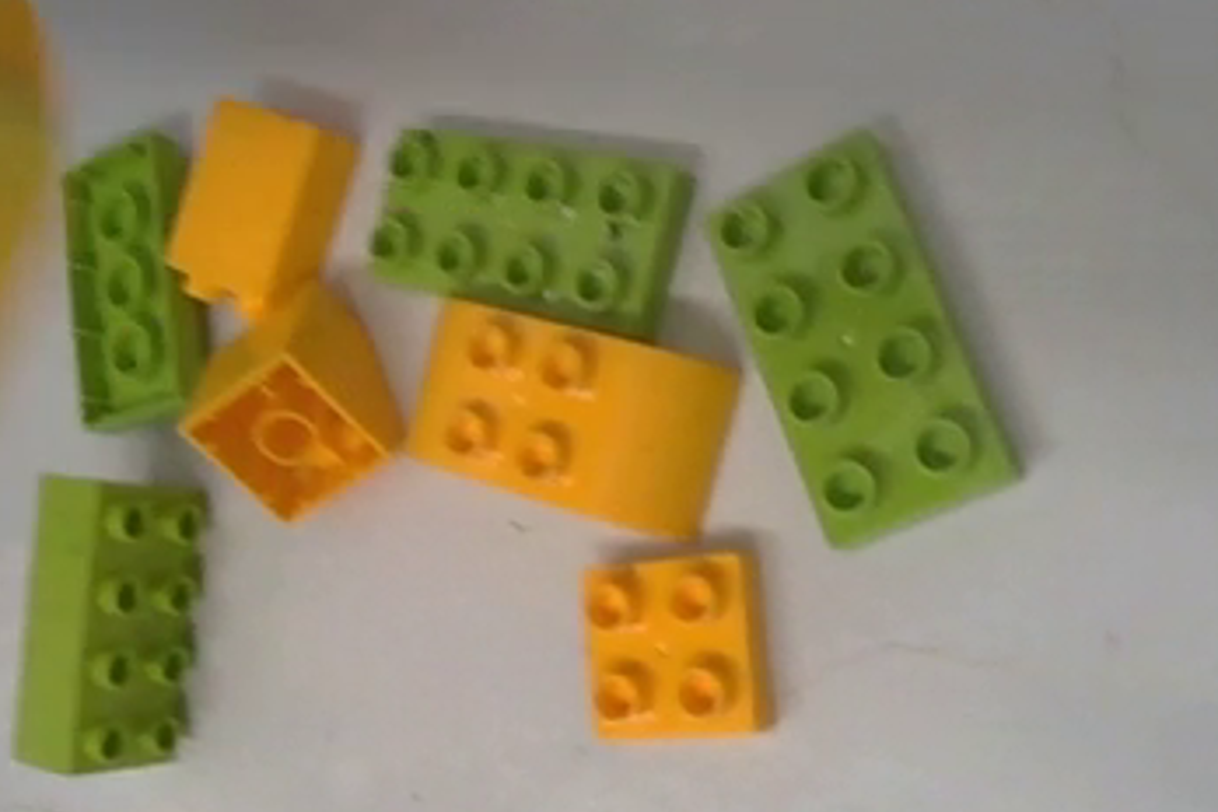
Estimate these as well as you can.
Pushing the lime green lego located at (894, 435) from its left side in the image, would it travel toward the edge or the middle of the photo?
the edge
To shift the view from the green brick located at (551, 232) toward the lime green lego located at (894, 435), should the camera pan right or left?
right
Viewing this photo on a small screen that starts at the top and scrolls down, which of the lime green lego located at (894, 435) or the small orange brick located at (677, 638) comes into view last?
the small orange brick
